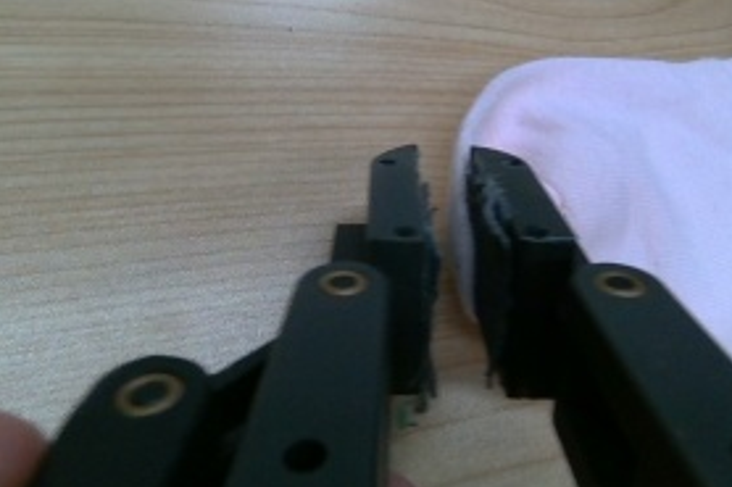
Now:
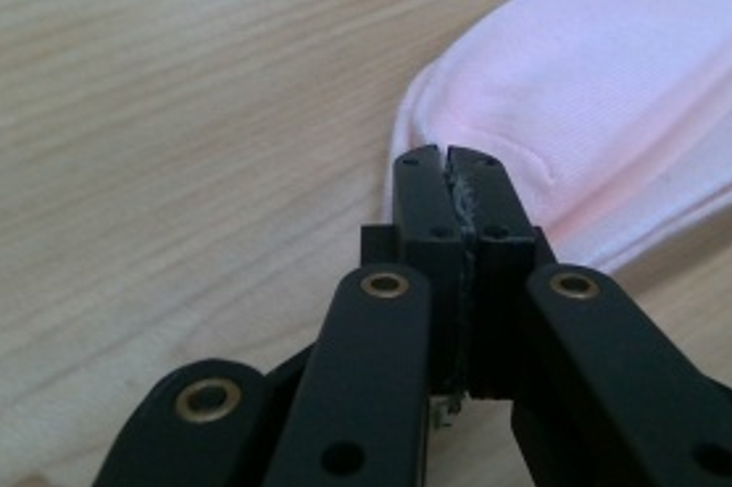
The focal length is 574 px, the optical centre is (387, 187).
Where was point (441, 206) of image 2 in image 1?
on the gripper
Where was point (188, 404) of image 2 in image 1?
on the gripper
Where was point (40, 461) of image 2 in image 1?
out of view
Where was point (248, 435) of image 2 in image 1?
on the gripper
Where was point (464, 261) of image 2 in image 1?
on the gripper
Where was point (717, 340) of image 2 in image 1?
out of view
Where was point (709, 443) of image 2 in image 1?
on the gripper
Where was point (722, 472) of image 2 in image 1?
on the gripper
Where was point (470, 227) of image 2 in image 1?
on the gripper
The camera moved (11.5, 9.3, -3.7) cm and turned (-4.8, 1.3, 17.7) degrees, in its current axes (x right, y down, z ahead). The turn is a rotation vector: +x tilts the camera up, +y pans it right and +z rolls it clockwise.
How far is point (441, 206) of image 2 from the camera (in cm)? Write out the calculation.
In image 1: it moves with the camera, so can't triangulate
Depth by eye ≈ 8.6 cm
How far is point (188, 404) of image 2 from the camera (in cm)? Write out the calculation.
In image 1: it moves with the camera, so can't triangulate
Depth by eye ≈ 5.8 cm
